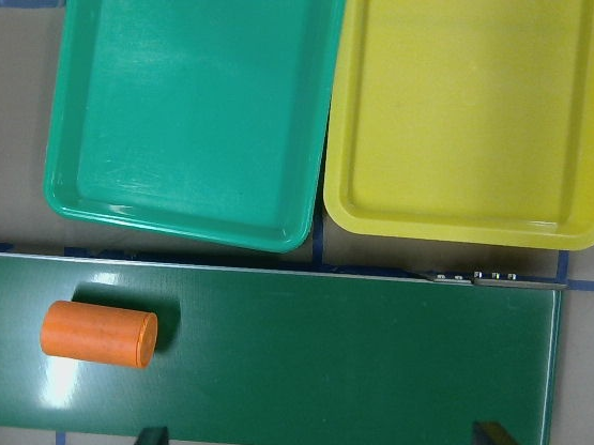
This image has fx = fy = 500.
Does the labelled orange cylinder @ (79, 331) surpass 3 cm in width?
Yes
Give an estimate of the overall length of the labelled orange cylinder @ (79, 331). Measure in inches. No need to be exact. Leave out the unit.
4
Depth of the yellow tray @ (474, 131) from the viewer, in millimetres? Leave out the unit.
469
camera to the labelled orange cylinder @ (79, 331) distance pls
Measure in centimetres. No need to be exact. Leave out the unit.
40
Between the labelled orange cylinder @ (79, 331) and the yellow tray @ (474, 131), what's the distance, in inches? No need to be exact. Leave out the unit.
16
